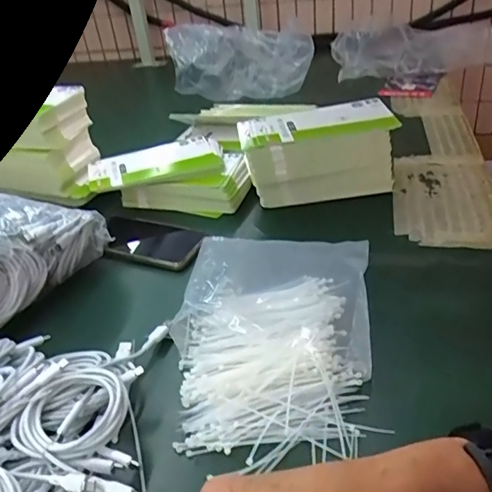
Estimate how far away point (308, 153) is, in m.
0.613
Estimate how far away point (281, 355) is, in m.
0.469
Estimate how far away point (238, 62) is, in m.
0.970
